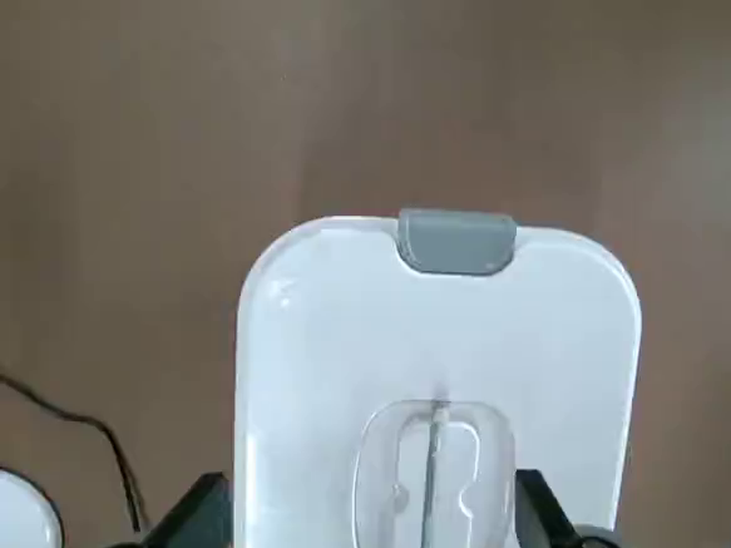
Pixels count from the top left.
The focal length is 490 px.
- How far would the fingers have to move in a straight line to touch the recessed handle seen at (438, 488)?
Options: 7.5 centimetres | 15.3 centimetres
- 15.3 centimetres
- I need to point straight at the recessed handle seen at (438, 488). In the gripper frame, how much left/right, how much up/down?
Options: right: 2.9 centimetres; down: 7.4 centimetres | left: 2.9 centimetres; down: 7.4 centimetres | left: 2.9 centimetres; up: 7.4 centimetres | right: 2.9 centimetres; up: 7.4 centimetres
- right: 2.9 centimetres; down: 7.4 centimetres
